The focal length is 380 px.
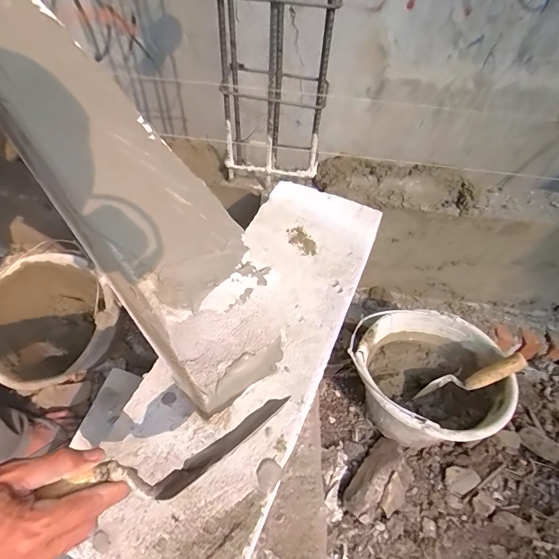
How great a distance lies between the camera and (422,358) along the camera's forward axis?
2.680 ft

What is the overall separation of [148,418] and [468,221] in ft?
2.299

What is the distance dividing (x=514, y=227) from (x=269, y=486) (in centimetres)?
70.3

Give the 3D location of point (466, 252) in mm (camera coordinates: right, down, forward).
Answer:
(423, -61, 853)

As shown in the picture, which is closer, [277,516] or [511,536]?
[277,516]

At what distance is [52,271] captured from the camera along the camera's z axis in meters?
0.895

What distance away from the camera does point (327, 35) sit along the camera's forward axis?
1.885 feet

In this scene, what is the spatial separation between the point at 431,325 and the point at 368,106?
3.104 feet

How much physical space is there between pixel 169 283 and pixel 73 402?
0.754 m

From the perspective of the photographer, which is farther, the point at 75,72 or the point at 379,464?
the point at 379,464

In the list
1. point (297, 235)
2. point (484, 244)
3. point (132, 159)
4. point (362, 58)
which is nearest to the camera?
point (132, 159)

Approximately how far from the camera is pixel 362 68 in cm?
118.7

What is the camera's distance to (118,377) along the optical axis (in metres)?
0.707

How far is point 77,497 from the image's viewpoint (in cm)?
29.1

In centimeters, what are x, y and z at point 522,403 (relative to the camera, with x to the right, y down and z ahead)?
(54.4, 27.8, 84.6)

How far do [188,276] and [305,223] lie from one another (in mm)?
337

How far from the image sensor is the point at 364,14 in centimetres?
106.9

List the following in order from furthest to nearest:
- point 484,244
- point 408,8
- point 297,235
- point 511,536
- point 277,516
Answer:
point 408,8, point 484,244, point 511,536, point 297,235, point 277,516

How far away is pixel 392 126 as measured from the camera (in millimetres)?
1388

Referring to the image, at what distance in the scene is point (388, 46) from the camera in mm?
1112

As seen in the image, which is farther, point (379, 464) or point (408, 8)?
point (408, 8)

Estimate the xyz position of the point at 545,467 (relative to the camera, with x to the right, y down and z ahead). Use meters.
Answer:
(0.531, 0.377, 0.753)

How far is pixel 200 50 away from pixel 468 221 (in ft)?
3.131
